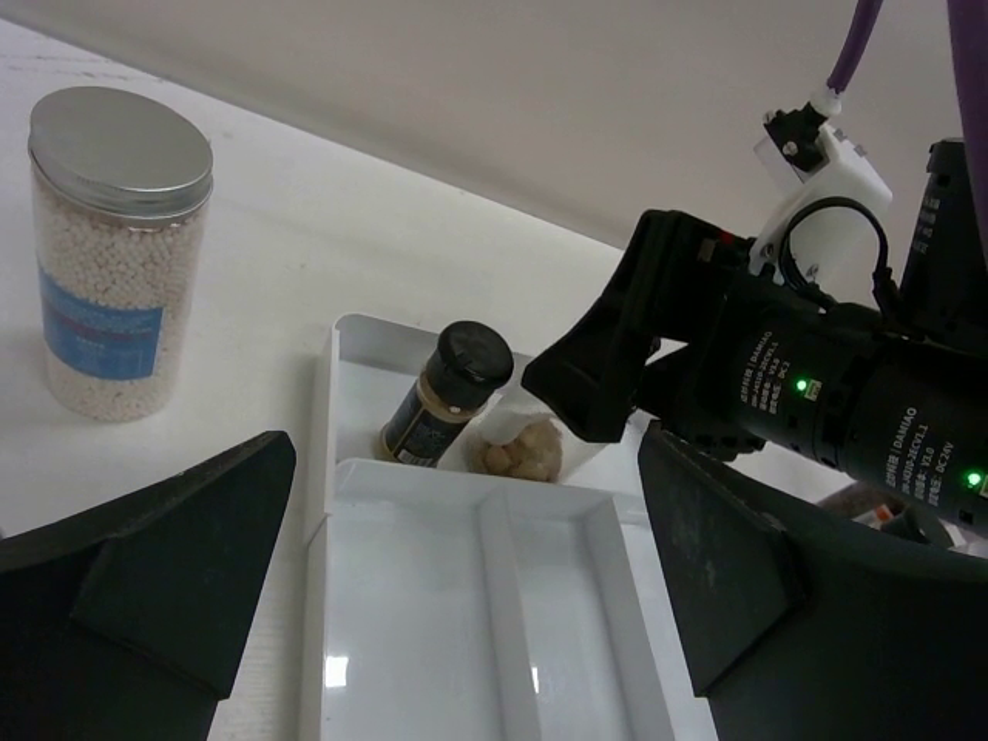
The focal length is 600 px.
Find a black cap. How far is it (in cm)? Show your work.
Position in the image: (471, 363)
Edges: (437, 394), (497, 334)
Span in pixels = √((497 - 437)² + (394 - 334)²) = 85 px
Real span ≈ 4.4 cm
Distance from the camera = focal length · real span / span in pixels = 600 · 4.4 / 85 = 31.1 cm
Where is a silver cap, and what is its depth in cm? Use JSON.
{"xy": [118, 153], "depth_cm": 21.0}
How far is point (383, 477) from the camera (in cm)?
32.6
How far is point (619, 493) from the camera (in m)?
0.43
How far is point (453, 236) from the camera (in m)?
0.54
